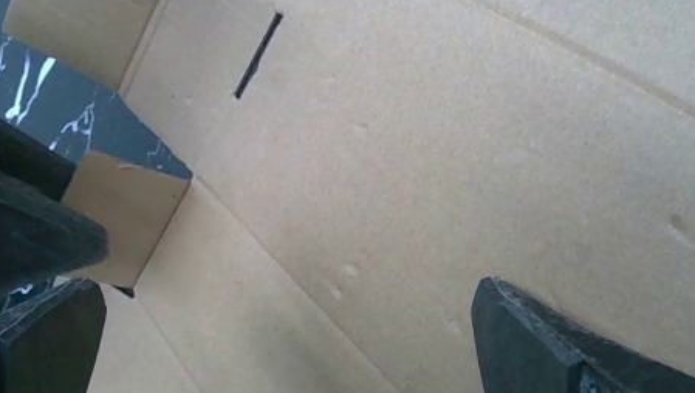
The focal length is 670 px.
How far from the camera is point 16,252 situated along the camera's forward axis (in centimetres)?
17.6

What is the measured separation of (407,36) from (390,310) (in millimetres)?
72

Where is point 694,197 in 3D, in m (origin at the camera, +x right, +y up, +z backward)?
(0.067, 0.000, -0.133)

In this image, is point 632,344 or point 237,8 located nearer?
point 632,344

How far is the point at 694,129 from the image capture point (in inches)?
5.31

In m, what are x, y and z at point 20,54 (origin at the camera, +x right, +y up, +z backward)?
(-0.157, 0.068, -0.316)

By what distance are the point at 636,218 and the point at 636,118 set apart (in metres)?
0.021

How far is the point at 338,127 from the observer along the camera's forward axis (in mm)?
189

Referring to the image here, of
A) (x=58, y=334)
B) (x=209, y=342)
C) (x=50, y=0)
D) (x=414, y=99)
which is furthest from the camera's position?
(x=50, y=0)

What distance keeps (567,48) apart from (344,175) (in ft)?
0.215

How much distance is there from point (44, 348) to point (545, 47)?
0.122 meters

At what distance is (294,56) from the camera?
0.203 m

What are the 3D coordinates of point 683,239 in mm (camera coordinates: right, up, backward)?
(65, -8, -133)

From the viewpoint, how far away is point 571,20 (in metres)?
0.153

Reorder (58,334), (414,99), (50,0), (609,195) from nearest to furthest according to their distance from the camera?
(58,334) < (609,195) < (414,99) < (50,0)

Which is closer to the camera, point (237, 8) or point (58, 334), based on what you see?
point (58, 334)

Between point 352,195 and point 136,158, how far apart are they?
0.104 metres

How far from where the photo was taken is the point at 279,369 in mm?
189

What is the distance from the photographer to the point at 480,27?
16.6cm

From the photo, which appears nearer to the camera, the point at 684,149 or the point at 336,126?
the point at 684,149

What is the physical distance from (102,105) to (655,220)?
0.689ft

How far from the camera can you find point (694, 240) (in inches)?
5.19

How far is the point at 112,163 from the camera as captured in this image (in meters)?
0.210
